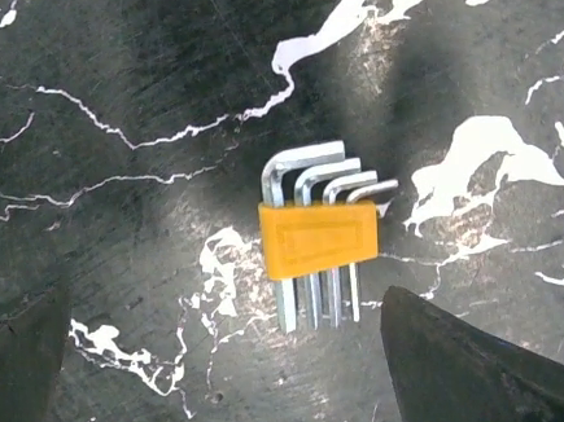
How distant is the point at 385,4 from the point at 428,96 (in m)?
0.03

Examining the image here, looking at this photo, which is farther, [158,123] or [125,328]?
[125,328]

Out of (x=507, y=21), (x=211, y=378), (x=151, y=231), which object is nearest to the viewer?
(x=507, y=21)

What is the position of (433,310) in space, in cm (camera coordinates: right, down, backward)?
(3.3, 2.2, -12.4)

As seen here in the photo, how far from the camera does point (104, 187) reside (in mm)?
168

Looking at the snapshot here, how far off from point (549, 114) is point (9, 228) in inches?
6.43

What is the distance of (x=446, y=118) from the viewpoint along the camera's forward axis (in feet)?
0.52

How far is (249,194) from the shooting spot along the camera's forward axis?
0.550 feet

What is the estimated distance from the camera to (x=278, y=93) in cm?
15.6

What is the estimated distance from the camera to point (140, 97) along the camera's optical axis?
6.21 inches

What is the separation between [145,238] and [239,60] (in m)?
0.06

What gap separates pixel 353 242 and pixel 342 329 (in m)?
0.04

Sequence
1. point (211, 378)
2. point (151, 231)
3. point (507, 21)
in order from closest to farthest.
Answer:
point (507, 21) → point (151, 231) → point (211, 378)

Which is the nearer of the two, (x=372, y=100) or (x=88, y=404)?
(x=372, y=100)

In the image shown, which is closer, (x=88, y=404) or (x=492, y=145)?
(x=492, y=145)

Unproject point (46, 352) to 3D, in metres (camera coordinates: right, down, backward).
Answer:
(-0.056, 0.034, -0.127)

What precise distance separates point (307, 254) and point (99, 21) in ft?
0.29

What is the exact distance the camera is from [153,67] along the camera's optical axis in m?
0.15

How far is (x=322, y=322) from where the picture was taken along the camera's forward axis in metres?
0.18

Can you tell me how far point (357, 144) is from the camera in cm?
16.1

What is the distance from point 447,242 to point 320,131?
5.1cm

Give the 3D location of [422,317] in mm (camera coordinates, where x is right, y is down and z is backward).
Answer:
(29, 23, -120)

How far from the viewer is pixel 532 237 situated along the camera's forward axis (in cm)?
17.0
